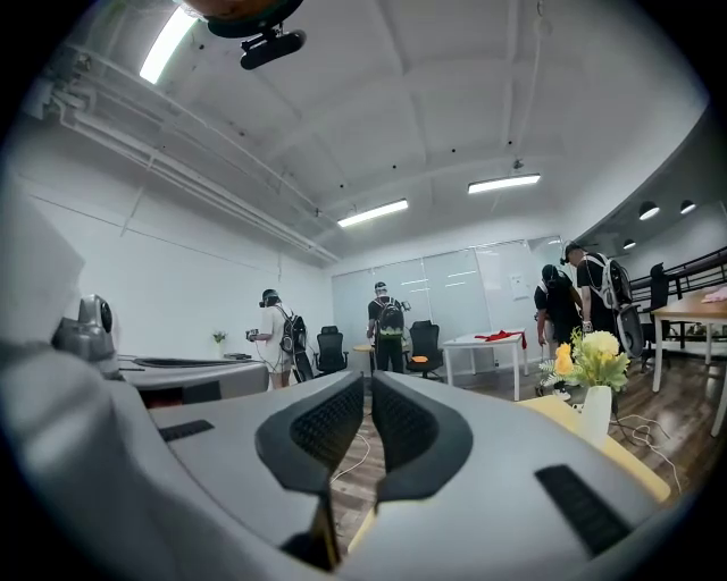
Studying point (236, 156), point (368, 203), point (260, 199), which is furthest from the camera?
point (368, 203)

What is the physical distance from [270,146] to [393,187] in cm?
219.5

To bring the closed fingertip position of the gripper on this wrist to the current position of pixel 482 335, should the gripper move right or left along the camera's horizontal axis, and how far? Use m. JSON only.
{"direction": "right", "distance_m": 1.809}

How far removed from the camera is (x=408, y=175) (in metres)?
2.693

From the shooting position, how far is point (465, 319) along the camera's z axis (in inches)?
116.53

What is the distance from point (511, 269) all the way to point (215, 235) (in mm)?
5165

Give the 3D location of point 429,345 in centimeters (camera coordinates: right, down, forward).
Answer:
(104.2, 93.5, 269.0)

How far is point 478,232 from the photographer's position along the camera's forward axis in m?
3.105

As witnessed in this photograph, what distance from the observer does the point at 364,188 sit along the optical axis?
3007 millimetres

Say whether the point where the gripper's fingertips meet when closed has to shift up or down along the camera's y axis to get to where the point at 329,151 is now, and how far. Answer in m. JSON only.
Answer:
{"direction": "up", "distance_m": 2.313}

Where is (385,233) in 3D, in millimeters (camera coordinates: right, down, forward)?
(435, -1323, 3922)

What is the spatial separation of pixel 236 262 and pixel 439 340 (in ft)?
12.473

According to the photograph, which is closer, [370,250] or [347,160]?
[347,160]

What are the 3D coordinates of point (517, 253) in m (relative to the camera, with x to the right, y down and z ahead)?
(2.971, -0.709, 2.734)

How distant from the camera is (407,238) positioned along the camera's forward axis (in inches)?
145.64

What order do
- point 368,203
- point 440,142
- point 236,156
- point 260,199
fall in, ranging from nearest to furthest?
point 236,156 → point 440,142 → point 260,199 → point 368,203

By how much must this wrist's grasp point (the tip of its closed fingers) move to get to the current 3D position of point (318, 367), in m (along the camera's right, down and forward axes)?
(-0.887, 1.383, 2.848)

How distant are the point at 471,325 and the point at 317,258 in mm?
3798

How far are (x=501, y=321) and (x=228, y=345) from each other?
446.7 cm

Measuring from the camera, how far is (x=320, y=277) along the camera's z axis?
4182mm

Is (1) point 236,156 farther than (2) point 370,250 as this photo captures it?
No

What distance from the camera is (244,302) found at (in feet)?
7.720

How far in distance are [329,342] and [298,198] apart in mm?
2990

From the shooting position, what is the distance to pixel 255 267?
2643 mm

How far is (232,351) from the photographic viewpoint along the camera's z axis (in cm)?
198.3

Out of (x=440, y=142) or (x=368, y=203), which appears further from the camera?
(x=368, y=203)

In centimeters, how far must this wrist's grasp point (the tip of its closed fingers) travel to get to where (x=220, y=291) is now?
285.1
